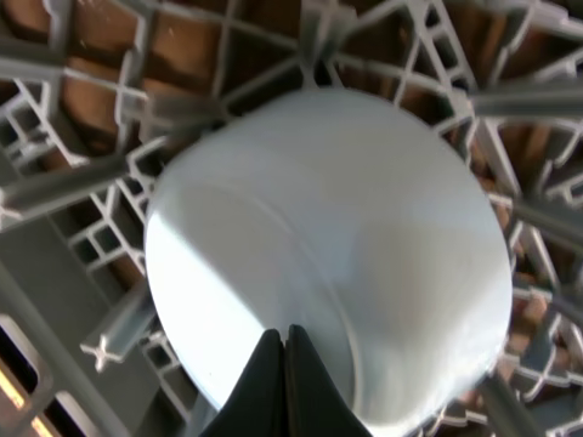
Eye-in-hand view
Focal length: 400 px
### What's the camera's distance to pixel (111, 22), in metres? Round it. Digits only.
0.18

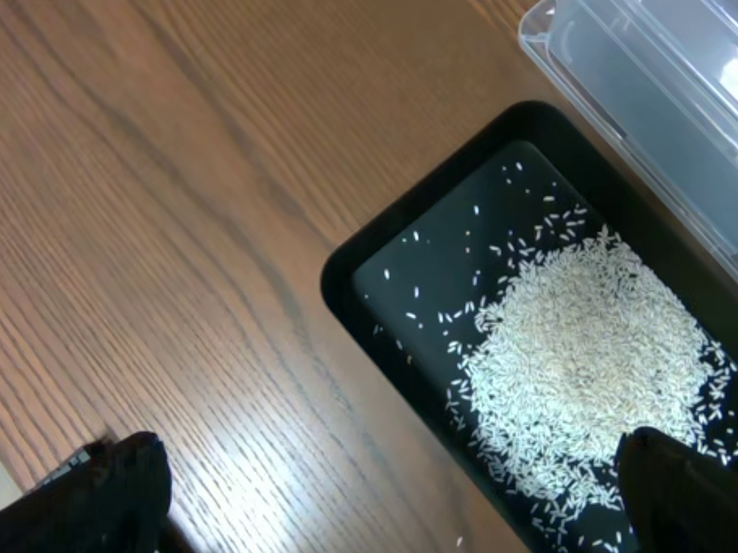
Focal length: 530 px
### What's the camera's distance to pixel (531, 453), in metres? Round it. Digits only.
0.33

